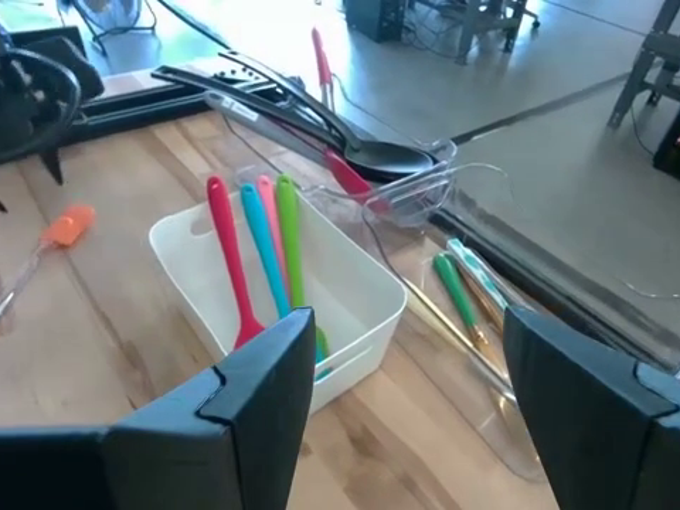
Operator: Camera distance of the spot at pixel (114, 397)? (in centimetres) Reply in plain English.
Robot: The spot at pixel (114, 397) lies at roughly 37.0 centimetres from the camera.
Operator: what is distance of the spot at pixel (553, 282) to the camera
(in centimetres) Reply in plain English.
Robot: The depth of the spot at pixel (553, 282) is 46.3 centimetres.
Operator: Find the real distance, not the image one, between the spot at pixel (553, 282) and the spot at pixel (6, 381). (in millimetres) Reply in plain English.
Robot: The estimated distance from the spot at pixel (6, 381) to the spot at pixel (553, 282) is 492 millimetres.
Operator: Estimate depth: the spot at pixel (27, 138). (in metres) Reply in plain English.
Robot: The camera sees the spot at pixel (27, 138) at a depth of 0.362 metres.
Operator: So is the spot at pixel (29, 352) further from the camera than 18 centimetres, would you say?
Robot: yep
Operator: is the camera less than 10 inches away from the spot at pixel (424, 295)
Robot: nope
